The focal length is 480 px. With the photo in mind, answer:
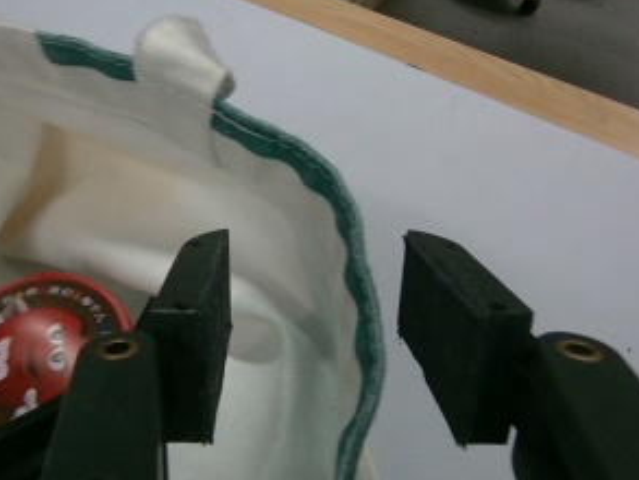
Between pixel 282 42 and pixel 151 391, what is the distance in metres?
0.381

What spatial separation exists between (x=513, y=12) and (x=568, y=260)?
1.684 meters

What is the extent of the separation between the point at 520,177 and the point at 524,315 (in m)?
0.276

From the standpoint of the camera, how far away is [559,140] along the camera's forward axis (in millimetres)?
350

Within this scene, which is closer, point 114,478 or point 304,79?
point 114,478

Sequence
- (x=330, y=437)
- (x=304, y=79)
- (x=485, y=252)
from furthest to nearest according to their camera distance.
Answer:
(x=304, y=79) → (x=485, y=252) → (x=330, y=437)

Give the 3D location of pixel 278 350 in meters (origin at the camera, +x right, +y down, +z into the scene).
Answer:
(-0.020, 0.051, 0.219)

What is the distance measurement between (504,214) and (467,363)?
0.808 feet

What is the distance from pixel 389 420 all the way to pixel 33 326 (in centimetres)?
15.4

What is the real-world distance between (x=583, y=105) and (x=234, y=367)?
366 mm

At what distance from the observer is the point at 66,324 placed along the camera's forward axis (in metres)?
0.150

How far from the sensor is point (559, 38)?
1.604 m

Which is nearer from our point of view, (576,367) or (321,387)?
(576,367)

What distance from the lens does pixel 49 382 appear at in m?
0.138

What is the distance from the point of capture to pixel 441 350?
86 mm

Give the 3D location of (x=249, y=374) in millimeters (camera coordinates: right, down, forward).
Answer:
(-32, 61, 214)

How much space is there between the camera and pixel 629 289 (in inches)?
11.04

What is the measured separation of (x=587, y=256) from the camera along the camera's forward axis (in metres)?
0.291

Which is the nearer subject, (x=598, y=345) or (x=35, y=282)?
(x=598, y=345)

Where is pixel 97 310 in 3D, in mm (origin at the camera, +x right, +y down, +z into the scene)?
(-76, 24, 156)

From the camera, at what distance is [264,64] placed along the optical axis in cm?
37.2

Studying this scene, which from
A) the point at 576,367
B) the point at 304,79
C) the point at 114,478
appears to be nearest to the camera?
the point at 114,478

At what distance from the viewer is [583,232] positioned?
30.1 cm
